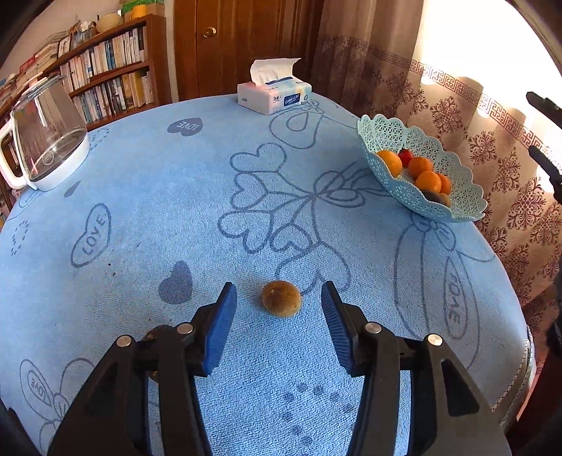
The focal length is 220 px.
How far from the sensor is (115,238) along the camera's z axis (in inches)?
6.77

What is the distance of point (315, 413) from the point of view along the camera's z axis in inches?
4.09

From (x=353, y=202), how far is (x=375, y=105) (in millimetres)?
857

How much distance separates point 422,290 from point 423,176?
15.3cm

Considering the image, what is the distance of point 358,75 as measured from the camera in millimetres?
708

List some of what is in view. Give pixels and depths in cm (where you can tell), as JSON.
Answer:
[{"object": "dark round fruit", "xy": [155, 333]}, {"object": "bookshelf", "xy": [112, 77]}, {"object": "tissue box", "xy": [274, 96], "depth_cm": 33.0}, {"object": "pale green lattice basket", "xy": [383, 130], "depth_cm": 29.0}, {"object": "glass kettle", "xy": [46, 140]}, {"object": "small brown fruit", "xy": [281, 298], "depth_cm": 13.4}]

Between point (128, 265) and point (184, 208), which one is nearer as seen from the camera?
point (128, 265)

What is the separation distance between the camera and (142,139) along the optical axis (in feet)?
0.929

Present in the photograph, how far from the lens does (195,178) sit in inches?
9.04

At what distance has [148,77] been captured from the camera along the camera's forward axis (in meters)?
0.731

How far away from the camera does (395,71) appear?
62.9 cm

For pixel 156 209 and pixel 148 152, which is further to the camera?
pixel 148 152

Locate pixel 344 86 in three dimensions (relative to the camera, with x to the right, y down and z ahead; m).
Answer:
(0.291, -0.651, 0.778)

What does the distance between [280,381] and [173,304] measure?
0.096 metres

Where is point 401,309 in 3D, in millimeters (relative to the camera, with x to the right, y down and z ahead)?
(106, 68, 157)

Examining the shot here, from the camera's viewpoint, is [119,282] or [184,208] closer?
[119,282]

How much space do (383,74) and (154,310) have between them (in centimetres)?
105.5

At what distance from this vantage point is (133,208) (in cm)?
19.6
